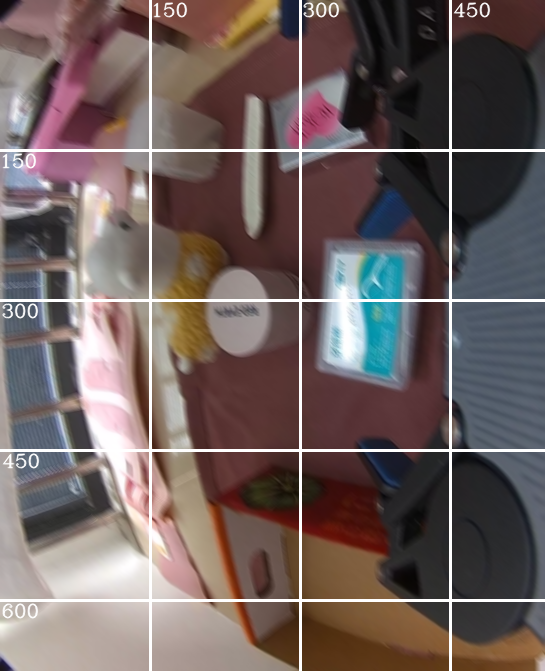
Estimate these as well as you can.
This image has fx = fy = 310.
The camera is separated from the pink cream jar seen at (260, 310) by 7.2 inches.
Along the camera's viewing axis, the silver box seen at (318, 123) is 6.9 inches out.
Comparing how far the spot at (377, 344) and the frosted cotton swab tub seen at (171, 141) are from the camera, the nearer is the spot at (377, 344).
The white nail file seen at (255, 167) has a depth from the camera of 8.5 inches.
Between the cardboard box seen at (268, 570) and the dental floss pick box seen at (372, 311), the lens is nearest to the dental floss pick box.
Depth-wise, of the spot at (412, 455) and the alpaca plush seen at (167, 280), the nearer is the spot at (412, 455).
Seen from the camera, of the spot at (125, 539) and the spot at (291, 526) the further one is the spot at (125, 539).
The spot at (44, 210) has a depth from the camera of 17.6 inches.
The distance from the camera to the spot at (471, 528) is 1.8 inches.
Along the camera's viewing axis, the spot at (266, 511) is 7.1 inches out.
